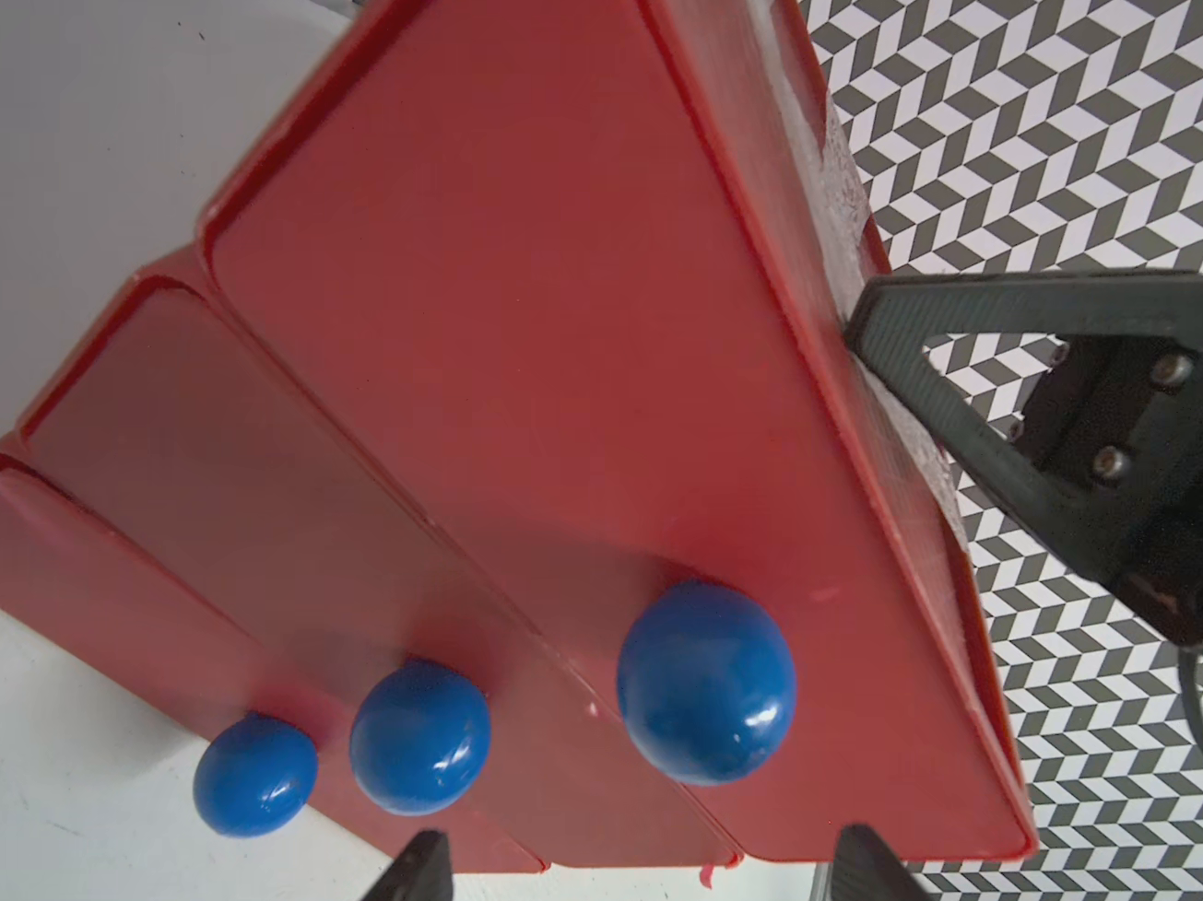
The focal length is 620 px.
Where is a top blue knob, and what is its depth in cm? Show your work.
Pixel: (705, 683)
Endpoints: (639, 751), (772, 619)
Span in the image = √((772 - 639)² + (751 - 619)²) = 187 px
Physical span ≈ 3.3 cm
Distance = focal length × physical span / span in the image = 620 × 3.3 / 187 = 10.9 cm
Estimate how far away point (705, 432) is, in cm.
9.7
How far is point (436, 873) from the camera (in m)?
0.081
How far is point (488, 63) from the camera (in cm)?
6.9
